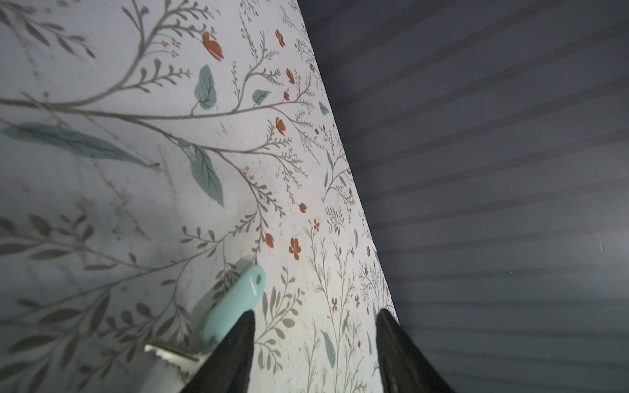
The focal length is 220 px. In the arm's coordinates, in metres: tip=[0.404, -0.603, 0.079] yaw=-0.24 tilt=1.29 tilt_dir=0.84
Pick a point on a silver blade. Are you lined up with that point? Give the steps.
Silver blade: at (170, 357)
Spot straight below the gripper: (228, 328)
Gap right in the image: about -0.026 m
Gap up in the image: about -0.011 m
Image right, in the arm's axes = (cos(yaw), sin(yaw)) = (cos(-0.24), sin(-0.24)) = (0.971, -0.238)
Image up, in the arm's axes = (-sin(yaw), cos(yaw)) = (0.238, 0.971)
Move = gap right * image right + gap up * image up = -0.026 * (0.971, -0.238) + (-0.011) * (0.238, 0.971) = (-0.028, -0.004) m
New position = tip + move = (0.404, -0.603) + (-0.028, -0.004) = (0.376, -0.607) m
Distance to move = sqrt((-0.028)^2 + (-0.004)^2) = 0.028 m
Lined up (within 0.02 m)? 0.028 >= 0.02, so no
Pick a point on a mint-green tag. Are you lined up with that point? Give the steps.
Mint-green tag: at (234, 303)
Spot straight below the gripper: (228, 328)
Gap right in the image: about -0.003 m
Gap up in the image: about 0.011 m
Image right, in the arm's axes = (cos(yaw), sin(yaw)) = (cos(-0.24), sin(-0.24)) = (0.971, -0.238)
Image up, in the arm's axes = (-sin(yaw), cos(yaw)) = (0.238, 0.971)
Move = gap right * image right + gap up * image up = -0.003 * (0.971, -0.238) + 0.011 * (0.238, 0.971) = (0.000, 0.011) m
New position = tip + move = (0.404, -0.603) + (0.000, 0.011) = (0.404, -0.592) m
Distance to move = sqrt(0.000^2 + 0.011^2) = 0.011 m
Lined up (within 0.02 m)? 0.011 < 0.02, so yes
